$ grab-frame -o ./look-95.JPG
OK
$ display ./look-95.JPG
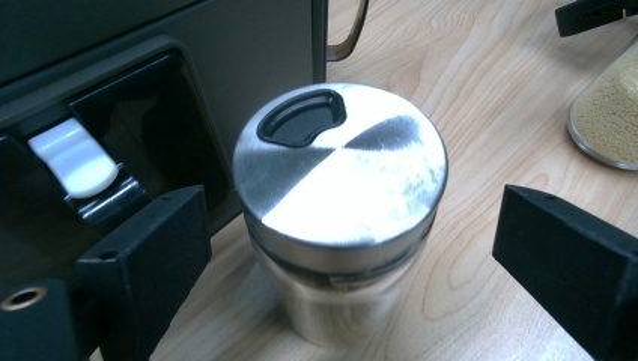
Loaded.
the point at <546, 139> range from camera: 23 cm
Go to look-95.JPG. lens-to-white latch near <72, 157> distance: 9 cm
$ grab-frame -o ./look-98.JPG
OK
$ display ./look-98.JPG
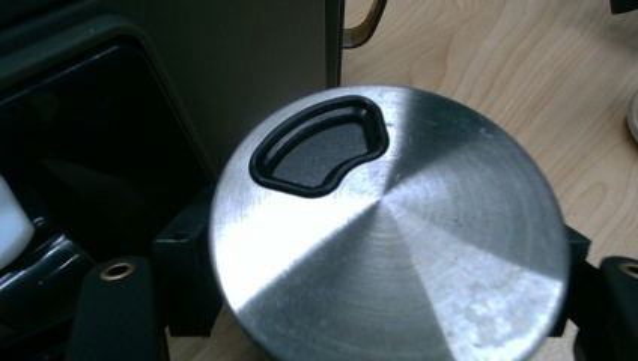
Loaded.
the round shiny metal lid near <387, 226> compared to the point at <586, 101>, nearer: the round shiny metal lid near <387, 226>
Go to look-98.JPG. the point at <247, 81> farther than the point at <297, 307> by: 4 cm
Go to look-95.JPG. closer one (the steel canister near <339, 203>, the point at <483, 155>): the steel canister near <339, 203>
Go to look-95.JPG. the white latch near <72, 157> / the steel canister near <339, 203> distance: 7 cm
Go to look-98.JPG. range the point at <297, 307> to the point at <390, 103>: 5 cm
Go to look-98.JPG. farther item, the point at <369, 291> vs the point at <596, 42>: the point at <596, 42>
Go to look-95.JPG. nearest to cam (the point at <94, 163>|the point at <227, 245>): the point at <94, 163>
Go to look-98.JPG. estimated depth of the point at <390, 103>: 8 cm
